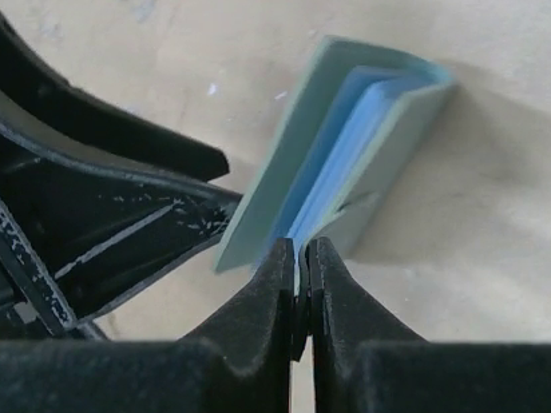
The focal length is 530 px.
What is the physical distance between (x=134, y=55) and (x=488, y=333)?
28.3 cm

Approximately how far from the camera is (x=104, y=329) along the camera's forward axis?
1.420ft

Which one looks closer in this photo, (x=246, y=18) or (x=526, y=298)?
(x=526, y=298)

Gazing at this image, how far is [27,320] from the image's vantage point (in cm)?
19.0

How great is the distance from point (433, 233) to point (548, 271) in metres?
0.049

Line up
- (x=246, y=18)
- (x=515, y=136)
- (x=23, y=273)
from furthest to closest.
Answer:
(x=246, y=18) → (x=515, y=136) → (x=23, y=273)

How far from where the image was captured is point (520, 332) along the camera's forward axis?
20.6cm

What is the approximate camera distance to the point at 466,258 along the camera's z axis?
0.717 ft

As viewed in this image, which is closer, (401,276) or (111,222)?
(111,222)

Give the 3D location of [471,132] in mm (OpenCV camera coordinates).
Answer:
(80, -30, 210)

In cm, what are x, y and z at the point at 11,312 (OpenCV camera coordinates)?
(-9.2, 3.7, 18.9)

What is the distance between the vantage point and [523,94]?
0.194m

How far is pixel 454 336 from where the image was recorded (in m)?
0.226

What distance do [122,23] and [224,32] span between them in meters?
0.105

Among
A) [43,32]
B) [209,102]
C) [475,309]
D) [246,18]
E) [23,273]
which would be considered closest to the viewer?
[23,273]

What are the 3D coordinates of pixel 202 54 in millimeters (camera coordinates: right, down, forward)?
(-43, -91, 315)

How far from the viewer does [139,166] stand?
19.0 centimetres

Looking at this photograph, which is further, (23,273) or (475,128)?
(475,128)

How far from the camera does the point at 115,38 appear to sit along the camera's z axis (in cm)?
37.3

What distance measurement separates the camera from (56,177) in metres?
0.177

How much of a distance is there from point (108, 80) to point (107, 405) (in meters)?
0.383

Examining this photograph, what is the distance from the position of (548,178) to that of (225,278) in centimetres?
19.7

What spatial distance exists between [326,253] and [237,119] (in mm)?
186
